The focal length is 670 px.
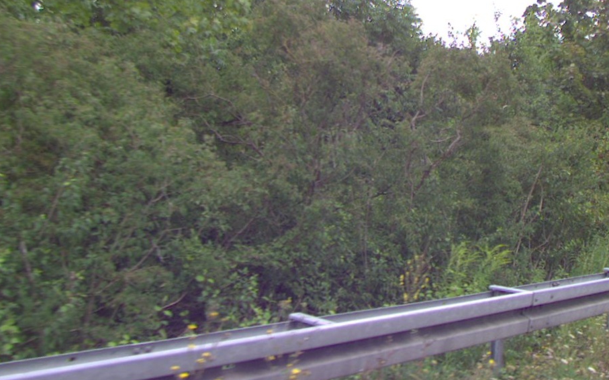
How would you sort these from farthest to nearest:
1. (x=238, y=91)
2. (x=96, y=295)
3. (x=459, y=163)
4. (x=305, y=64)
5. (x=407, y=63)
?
(x=459, y=163), (x=238, y=91), (x=407, y=63), (x=305, y=64), (x=96, y=295)

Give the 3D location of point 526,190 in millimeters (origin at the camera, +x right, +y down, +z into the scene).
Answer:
(3212, 11, 9511)

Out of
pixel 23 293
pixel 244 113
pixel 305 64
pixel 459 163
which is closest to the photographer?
pixel 23 293

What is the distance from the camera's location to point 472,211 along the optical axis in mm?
9321

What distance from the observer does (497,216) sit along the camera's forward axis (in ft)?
29.3

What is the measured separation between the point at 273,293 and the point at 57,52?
350cm

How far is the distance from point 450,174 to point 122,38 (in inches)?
181

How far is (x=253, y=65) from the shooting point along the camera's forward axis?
7.86 metres

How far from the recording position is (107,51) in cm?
745

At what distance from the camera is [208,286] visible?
6.48m

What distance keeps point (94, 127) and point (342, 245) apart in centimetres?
346

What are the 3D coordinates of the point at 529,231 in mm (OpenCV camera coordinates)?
(3260, 581, 9503)

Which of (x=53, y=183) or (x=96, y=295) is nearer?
(x=53, y=183)

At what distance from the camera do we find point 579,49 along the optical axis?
1436 centimetres

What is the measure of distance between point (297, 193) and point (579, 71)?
34.0ft

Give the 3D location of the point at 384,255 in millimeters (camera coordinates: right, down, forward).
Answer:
(933, 736, 7716)

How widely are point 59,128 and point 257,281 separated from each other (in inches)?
81.9

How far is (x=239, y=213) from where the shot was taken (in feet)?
27.1

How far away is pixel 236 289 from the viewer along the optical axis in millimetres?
6514

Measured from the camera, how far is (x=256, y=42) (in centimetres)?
765

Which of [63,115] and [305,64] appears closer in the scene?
[63,115]

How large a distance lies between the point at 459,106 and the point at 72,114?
4581 millimetres

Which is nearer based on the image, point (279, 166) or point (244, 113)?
point (279, 166)
